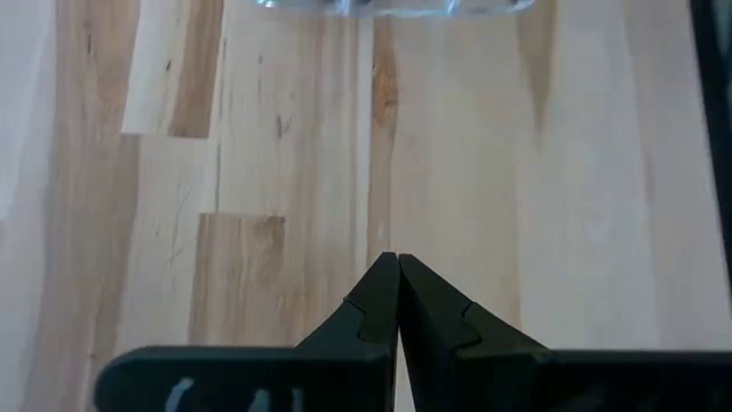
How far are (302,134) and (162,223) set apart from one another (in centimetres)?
8.7

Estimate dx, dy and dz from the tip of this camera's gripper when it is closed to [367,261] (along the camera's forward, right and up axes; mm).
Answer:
(92, -11, -9)

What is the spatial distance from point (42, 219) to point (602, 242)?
30.7 cm

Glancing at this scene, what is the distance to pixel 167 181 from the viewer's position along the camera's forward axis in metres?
0.19

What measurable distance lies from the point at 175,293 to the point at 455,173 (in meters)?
0.16

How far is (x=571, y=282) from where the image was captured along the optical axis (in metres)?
0.22

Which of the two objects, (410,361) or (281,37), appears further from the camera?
(281,37)

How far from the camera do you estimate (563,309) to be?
213 millimetres

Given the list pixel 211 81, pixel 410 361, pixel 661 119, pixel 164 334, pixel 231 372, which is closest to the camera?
pixel 231 372

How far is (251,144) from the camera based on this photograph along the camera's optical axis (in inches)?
8.00

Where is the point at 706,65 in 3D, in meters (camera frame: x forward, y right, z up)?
(0.258, 0.237, 0.101)

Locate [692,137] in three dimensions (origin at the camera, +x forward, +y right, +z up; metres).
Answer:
(0.247, 0.218, 0.049)

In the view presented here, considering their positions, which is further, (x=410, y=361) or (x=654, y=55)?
(x=654, y=55)

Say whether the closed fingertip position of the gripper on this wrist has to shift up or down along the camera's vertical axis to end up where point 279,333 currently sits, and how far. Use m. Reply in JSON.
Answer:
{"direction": "down", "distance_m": 0.044}

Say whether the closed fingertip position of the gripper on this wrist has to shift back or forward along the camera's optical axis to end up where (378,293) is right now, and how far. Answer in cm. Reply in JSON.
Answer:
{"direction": "back", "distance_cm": 3.2}

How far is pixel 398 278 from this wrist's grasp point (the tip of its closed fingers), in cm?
2.3

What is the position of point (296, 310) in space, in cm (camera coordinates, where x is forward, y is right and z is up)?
(19.2, -3.7, -5.2)

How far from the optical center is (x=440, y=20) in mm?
233

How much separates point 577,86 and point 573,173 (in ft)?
0.20

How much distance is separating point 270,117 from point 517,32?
0.17m

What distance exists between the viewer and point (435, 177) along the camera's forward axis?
215 mm

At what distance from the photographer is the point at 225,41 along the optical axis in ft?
0.69

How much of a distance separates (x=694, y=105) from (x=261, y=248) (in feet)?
0.98

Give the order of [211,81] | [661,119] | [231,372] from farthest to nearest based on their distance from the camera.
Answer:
[661,119] > [211,81] > [231,372]

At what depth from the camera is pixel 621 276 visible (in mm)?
222

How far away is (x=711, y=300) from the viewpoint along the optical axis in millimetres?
228

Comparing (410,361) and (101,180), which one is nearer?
(410,361)
